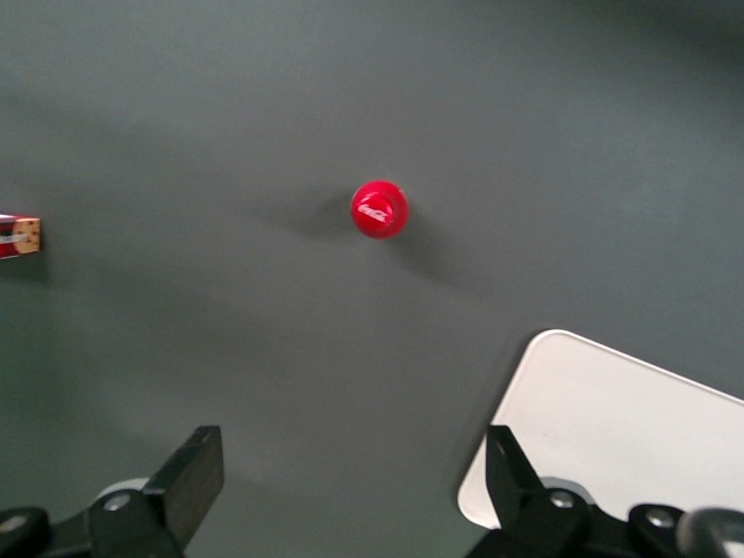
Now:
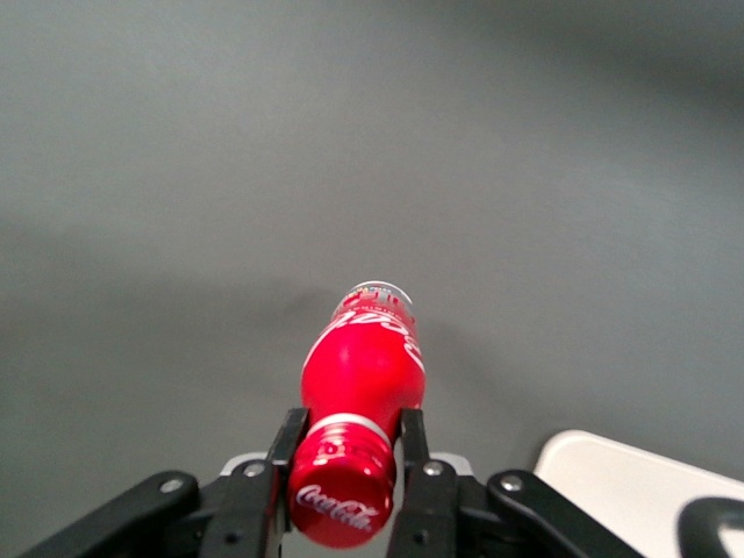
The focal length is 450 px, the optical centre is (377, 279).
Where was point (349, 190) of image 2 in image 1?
[372, 111]
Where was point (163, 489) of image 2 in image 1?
on the gripper
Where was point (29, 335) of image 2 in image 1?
[106, 215]
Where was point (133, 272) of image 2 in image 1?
[192, 168]
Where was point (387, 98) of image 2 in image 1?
[408, 36]
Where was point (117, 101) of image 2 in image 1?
[188, 25]
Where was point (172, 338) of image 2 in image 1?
[221, 225]
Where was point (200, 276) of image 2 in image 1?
[247, 174]
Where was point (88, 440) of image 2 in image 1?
[148, 304]
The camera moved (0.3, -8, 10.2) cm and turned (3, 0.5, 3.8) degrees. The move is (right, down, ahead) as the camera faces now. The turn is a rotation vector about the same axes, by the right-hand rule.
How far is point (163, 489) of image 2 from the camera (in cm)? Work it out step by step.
Match in image 1: it moves with the camera, so can't triangulate
Depth ≈ 10.2 cm
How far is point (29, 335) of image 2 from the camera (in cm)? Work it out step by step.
Match in image 1: (106, 215)
Lens distortion: small
Without the rotation = (106, 215) rotated by (-3, -0.5, -3.8) degrees = (99, 257)
Shift in y = 257 - 335 = -78 px
Pixels from centre = 257 - 279 = -22 px
Depth = (focal length * move down - pixels from centre * move ahead) / shift = (450 * (-8) - (-22) * 10.2) / (-78) = (-3600 - (-224.4)) / (-78) = -3375.6 / (-78) = 43.3 cm
